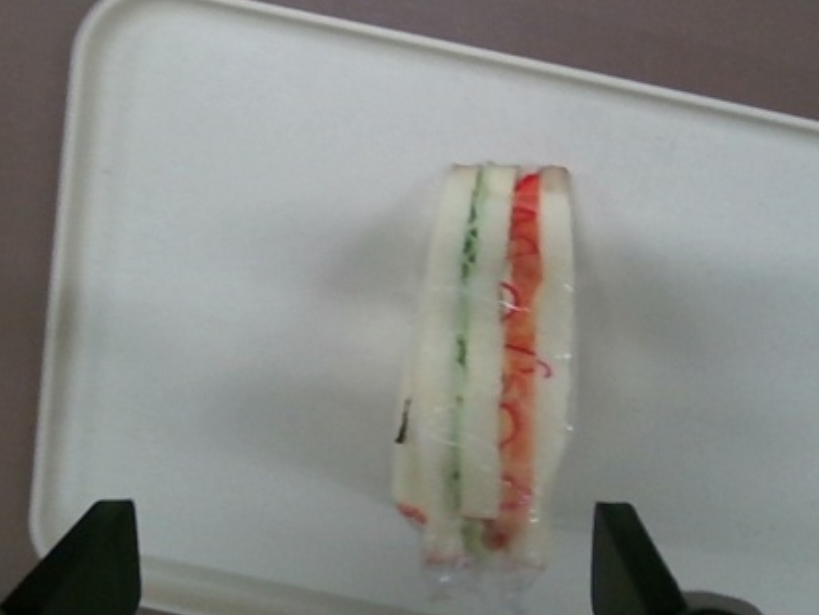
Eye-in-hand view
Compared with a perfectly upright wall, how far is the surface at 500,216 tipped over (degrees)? 42
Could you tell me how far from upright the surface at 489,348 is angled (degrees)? 66
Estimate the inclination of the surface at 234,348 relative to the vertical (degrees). 90
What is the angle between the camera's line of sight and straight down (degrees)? 16
